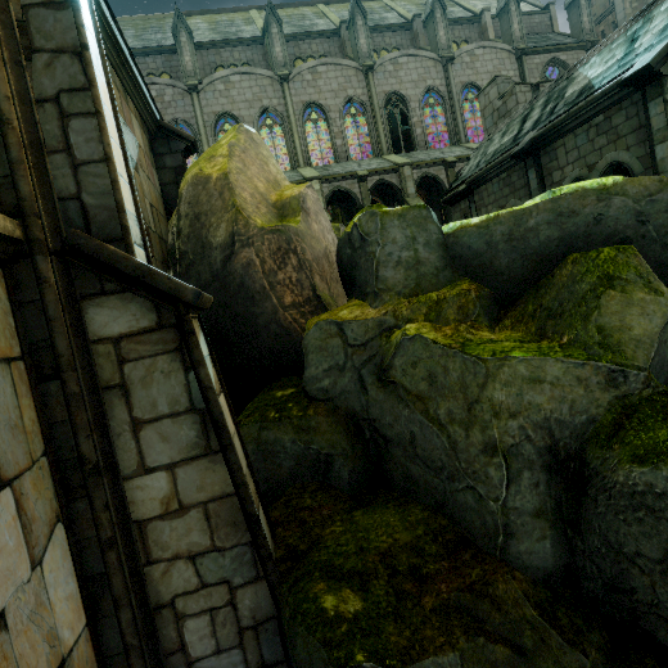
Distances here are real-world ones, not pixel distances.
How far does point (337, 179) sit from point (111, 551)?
25.5 m

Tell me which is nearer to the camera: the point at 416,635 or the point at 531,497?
the point at 416,635

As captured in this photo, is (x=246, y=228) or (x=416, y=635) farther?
(x=246, y=228)

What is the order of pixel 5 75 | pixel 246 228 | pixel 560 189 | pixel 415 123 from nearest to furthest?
pixel 5 75, pixel 560 189, pixel 246 228, pixel 415 123

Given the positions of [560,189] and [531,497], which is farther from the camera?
[560,189]

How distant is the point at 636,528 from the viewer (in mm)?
2825

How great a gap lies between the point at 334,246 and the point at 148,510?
5.85 meters

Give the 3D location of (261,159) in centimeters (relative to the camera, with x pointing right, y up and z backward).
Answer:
(-143, 343, -798)

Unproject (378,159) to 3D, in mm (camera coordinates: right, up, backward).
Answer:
(3019, 11984, -27982)

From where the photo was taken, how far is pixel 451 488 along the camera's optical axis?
11.5 feet

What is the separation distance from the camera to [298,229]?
6.41 m

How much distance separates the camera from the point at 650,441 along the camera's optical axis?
2743 mm

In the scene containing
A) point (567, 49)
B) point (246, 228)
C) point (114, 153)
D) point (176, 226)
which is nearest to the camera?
point (114, 153)

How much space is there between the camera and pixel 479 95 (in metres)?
16.4

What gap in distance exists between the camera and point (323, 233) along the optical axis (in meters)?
7.47

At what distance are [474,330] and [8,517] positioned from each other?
3.81 meters

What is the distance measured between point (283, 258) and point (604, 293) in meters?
4.19

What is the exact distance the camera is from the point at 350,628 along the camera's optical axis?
9.07 feet

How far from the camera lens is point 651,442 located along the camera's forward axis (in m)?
2.73

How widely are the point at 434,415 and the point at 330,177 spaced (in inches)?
954

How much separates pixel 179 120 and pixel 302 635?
30.4 meters

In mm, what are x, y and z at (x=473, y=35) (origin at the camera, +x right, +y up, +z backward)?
(11486, 24723, -33623)

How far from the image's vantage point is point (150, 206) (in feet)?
26.3
